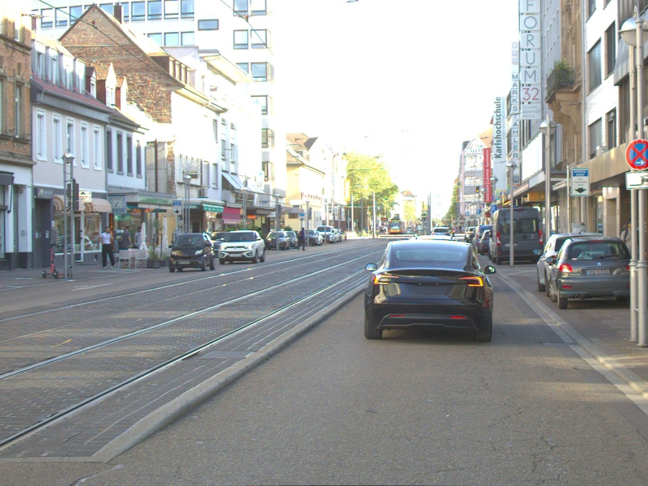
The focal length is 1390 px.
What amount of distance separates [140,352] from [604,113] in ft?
141

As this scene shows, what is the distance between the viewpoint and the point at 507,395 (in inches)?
539

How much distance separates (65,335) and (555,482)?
13071 mm

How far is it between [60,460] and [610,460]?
151 inches

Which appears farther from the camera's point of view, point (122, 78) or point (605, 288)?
point (122, 78)

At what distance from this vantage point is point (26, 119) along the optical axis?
54.9 m

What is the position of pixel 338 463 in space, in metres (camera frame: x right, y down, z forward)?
(0.10, 1.49, 9.43)

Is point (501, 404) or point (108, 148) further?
point (108, 148)

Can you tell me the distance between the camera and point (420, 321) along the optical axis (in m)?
18.8

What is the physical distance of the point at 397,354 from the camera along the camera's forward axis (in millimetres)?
18185

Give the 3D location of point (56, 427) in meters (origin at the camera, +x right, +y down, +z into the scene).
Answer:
(-2.09, 1.43, 10.85)

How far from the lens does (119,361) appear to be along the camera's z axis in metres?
16.3

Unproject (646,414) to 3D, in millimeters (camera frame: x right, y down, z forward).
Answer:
(2898, 1527, 12438)

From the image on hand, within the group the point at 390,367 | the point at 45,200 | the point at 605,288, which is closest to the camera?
the point at 390,367

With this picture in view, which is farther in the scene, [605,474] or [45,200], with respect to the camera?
[45,200]

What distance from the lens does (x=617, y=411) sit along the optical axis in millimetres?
12599

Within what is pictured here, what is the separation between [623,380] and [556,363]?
5.94 feet

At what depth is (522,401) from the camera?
13.2 m

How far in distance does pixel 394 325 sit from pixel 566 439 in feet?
27.0

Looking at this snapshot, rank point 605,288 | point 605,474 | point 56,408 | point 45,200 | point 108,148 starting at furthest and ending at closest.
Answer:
point 108,148, point 45,200, point 605,288, point 56,408, point 605,474

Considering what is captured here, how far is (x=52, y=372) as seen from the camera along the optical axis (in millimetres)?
15212

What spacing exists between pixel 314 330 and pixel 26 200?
37.3 meters

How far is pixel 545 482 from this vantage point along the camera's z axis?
8.80 metres
